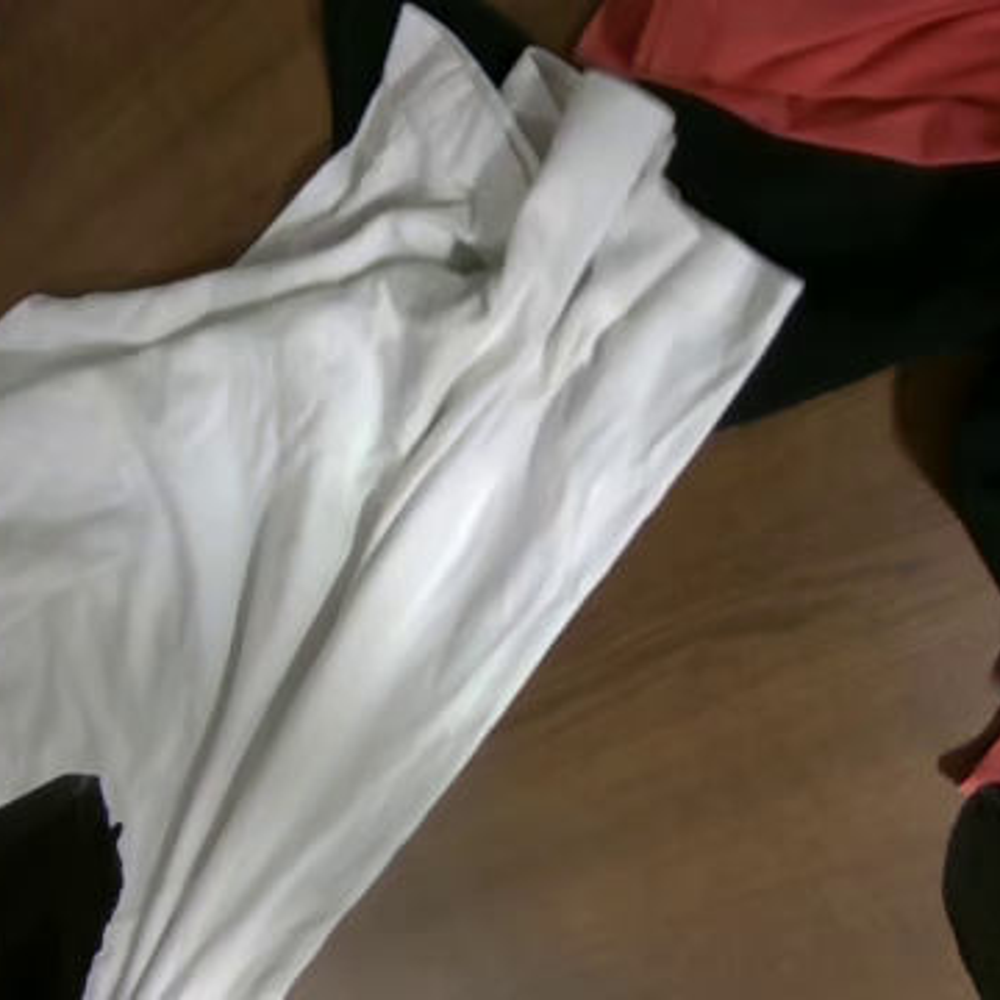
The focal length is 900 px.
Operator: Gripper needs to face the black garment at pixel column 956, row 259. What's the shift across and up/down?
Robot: Slide 0.142 m right and 0.018 m up.
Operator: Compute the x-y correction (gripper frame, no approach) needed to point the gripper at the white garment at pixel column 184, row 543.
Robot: Move the gripper 0.164 m left and 0.124 m down.
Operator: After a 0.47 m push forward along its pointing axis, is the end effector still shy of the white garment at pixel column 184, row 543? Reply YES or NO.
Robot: NO
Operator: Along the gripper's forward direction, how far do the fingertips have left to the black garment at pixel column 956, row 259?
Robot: 0.239 m more.
